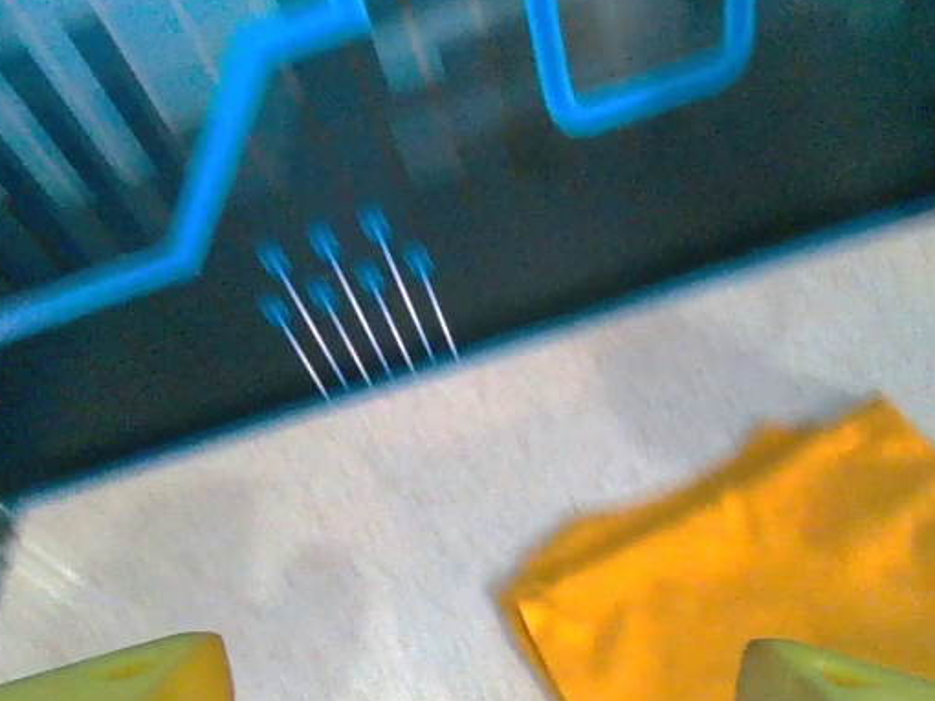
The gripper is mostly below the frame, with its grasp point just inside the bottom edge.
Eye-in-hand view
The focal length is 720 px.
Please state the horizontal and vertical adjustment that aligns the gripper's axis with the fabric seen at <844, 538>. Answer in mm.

The gripper should go 195 mm right and 160 mm down.

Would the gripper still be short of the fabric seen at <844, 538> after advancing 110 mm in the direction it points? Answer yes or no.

yes

